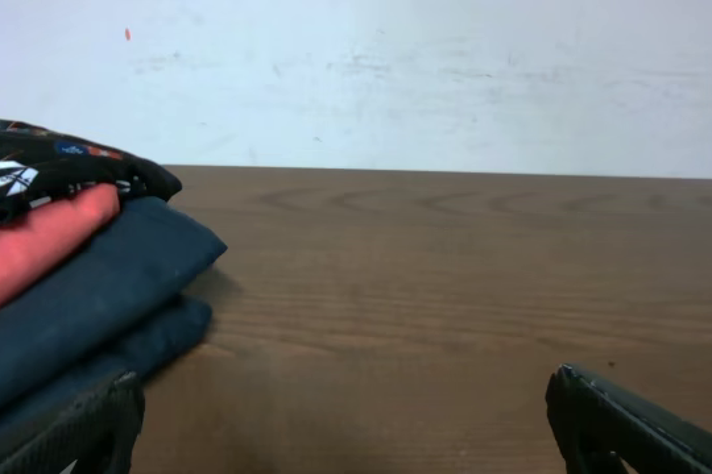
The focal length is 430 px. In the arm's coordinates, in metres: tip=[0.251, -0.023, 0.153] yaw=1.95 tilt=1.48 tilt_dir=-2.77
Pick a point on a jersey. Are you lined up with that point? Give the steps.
Jersey: at (13, 166)
Spot straight below the gripper: below the picture
Error right in the picture ≈ -0.178 m
Error up in the picture ≈ 0.152 m
Picture right, in the arm's axes = (cos(yaw), sin(yaw)) = (cos(1.95), sin(1.95)) = (-0.370, 0.929)
Picture up, in the arm's axes = (-sin(yaw), cos(yaw)) = (-0.929, -0.370)
Move = error right * picture right + error up * picture up = -0.178 * (-0.370, 0.929) + 0.152 * (-0.929, -0.370) = (-0.075, -0.222) m
New position = tip + move = (0.251, -0.023) + (-0.075, -0.222) = (0.176, -0.245) m
Distance to move = sqrt((-0.075)^2 + (-0.222)^2) = 0.234 m
Lined up (within 0.02 m)? 0.234 >= 0.02, so no
